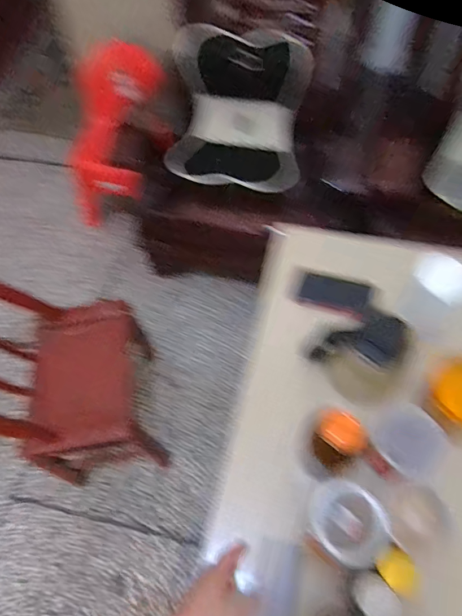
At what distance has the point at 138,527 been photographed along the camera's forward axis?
117.2 cm

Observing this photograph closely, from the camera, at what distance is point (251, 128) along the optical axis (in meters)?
1.546

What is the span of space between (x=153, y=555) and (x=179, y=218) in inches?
41.67

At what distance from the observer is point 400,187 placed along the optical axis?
54.79 inches

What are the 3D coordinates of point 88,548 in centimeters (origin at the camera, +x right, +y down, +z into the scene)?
(-39.1, 66.3, 115.6)

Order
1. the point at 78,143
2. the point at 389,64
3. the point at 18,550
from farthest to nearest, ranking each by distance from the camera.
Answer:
the point at 78,143
the point at 389,64
the point at 18,550

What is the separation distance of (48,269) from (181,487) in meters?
1.029

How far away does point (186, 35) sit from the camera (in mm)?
1378

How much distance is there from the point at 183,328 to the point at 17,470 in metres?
0.669

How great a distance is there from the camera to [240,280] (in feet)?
4.746

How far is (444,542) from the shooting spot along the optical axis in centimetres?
49.8

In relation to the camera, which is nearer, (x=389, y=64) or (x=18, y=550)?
(x=18, y=550)

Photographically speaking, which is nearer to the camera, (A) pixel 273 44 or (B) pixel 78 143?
(A) pixel 273 44

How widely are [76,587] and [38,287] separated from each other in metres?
1.065

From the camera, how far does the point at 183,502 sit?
1202 mm

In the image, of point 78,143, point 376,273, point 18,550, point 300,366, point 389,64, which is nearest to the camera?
point 300,366

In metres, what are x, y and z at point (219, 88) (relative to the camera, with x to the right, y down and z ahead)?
(-0.042, -0.781, 1.482)

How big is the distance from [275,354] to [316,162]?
1.023 m

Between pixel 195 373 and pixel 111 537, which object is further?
pixel 195 373

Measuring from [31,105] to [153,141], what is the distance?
1.247 meters

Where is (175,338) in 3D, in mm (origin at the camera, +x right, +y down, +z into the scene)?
(-196, 106, 1471)

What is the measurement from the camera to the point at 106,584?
43.80 inches

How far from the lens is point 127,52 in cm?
145.3
